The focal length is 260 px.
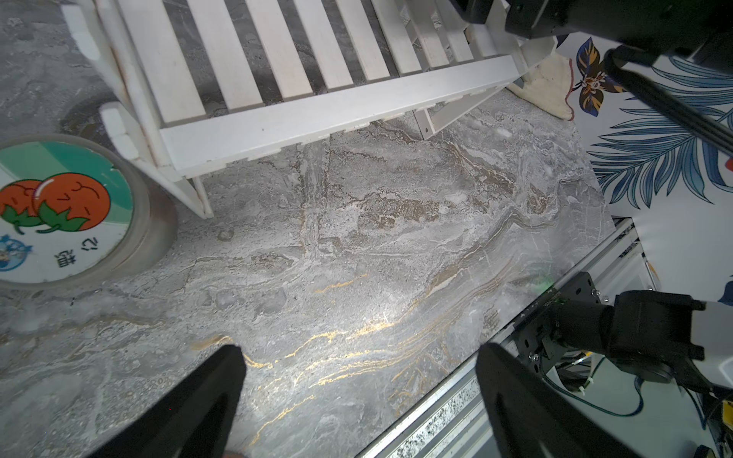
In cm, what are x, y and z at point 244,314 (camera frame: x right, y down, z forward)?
(-11.2, 9.0, 24.6)

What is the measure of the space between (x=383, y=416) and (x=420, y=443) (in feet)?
0.185

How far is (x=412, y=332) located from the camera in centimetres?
30.8

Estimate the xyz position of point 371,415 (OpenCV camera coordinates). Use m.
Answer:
(0.011, 0.203, 0.277)

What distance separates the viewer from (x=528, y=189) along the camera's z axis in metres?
0.421

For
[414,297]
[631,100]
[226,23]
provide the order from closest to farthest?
[226,23] → [414,297] → [631,100]

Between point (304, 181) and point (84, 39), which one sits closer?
point (84, 39)

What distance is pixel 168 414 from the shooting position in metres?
0.064

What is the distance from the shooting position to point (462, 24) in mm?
219

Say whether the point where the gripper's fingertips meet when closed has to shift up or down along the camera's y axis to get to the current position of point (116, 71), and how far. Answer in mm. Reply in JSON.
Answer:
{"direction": "up", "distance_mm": 106}

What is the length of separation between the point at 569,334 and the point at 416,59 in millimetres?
407

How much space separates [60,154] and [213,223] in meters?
0.112

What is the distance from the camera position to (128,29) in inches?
5.15

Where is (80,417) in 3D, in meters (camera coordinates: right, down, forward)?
(-0.214, 0.145, 0.196)

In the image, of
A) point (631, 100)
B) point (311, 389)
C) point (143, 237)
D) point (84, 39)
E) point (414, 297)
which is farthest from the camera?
point (631, 100)

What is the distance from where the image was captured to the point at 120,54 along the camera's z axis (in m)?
0.111

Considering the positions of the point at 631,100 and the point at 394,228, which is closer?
the point at 394,228

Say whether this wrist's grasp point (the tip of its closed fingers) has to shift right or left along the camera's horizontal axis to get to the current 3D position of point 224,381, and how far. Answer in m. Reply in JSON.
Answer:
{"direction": "left", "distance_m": 0.046}

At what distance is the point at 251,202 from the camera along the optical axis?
26.3 cm

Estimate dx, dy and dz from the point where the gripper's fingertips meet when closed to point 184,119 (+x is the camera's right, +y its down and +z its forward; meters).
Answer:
(-0.091, -0.096, 0.037)

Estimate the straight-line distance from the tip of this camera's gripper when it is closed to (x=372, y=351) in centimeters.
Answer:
21.3

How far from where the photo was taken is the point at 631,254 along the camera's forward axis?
0.496 m

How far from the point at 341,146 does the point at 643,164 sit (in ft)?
1.957

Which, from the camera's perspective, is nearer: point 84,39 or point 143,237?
point 84,39

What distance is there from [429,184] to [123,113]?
12.28 inches

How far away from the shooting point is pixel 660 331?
0.913 ft
